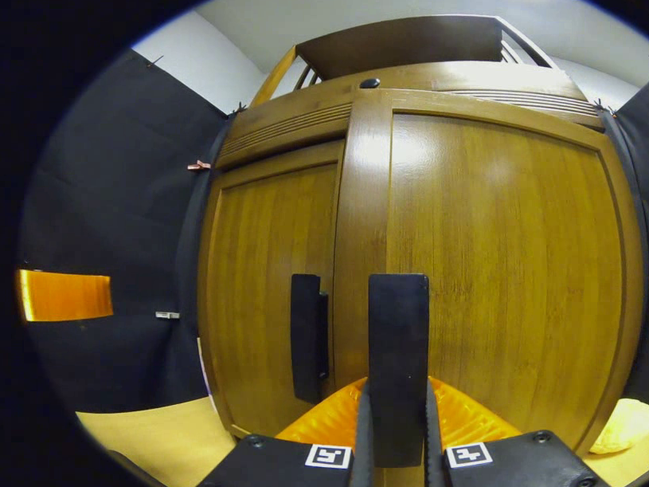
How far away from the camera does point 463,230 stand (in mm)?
160

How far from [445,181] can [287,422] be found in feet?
1.167

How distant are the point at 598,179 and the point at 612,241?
7.1 cm

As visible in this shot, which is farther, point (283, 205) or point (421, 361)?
point (283, 205)

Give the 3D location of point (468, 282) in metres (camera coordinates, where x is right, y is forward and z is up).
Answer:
(0.096, 0.151, -0.030)

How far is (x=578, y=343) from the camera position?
11.1 centimetres

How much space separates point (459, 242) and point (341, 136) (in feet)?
0.664

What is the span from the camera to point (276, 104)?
0.363m

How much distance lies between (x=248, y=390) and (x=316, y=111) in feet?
1.409

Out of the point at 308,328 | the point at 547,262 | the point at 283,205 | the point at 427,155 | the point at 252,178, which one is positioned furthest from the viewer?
the point at 252,178

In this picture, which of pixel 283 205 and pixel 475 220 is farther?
pixel 283 205

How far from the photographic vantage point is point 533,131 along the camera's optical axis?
0.151 meters

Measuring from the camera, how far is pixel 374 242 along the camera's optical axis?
16.8 centimetres

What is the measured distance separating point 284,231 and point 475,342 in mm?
228

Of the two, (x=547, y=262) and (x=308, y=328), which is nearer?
(x=547, y=262)

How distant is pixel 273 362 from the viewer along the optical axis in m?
0.269

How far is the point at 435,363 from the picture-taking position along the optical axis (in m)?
0.148

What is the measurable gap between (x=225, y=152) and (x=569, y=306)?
0.496m

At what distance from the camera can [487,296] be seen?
14.5cm

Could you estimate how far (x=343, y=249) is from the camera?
0.171 m

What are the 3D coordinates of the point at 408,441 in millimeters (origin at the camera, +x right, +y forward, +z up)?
(33, 87, -114)

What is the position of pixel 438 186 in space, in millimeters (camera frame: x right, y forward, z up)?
(83, 175, 51)

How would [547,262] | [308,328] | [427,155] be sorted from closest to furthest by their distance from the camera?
[547,262]
[427,155]
[308,328]
